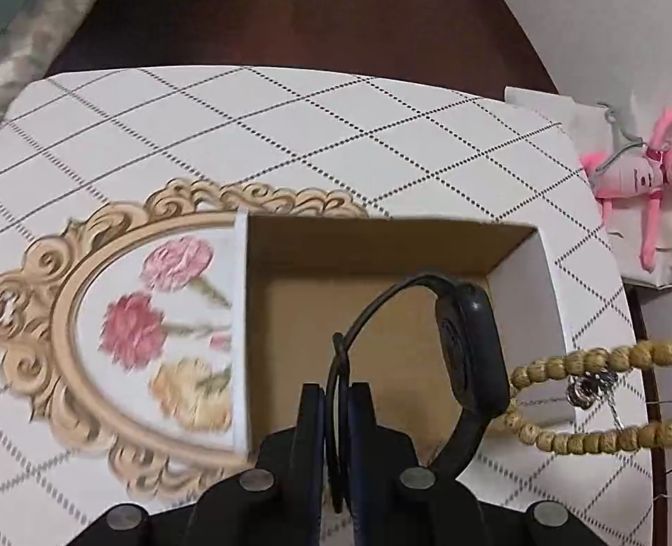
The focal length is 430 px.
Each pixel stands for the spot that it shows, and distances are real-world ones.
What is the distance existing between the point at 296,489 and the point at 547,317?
0.640ft

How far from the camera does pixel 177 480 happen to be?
0.681 ft

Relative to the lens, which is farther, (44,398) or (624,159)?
(624,159)

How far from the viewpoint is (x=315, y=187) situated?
0.30 m

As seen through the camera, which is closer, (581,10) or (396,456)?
(396,456)

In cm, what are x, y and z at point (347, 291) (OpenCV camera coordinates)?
(0.7, 1.1, 27.0)

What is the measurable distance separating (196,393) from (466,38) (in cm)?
133.9

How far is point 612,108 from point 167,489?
104.5 centimetres

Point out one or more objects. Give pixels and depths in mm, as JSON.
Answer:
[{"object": "table", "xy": [188, 116], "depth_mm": 306}, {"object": "open box", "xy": [549, 291], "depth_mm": 224}]

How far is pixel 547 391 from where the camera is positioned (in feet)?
0.73

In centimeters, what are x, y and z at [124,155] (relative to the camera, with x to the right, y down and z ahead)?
(-15.6, -8.8, 28.3)

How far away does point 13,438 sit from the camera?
0.631 ft

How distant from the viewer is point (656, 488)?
0.63 meters

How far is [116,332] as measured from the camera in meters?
0.23

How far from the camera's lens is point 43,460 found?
19.3cm

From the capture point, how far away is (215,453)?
0.715 feet

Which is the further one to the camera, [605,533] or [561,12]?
[561,12]

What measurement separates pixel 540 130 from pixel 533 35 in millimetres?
1000
